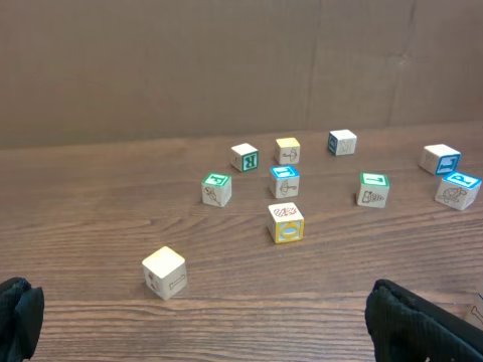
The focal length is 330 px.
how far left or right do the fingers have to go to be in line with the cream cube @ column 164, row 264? Left: 2.6 centimeters
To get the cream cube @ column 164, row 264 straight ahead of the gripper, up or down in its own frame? Down
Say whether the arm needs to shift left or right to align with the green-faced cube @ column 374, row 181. Right
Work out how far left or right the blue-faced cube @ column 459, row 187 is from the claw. Right: 30.2 centimeters
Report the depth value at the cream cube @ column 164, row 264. 29.6 centimeters
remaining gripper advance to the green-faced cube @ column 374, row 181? 27.6 centimeters
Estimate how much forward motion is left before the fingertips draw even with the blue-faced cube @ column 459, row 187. 25.7 centimeters
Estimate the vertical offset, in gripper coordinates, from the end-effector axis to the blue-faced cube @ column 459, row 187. Down: 9.5 centimeters
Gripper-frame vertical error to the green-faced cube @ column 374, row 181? Down: 9.6 centimeters
